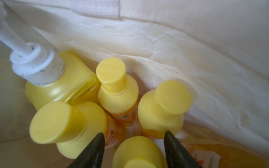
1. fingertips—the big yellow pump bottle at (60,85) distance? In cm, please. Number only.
9.2
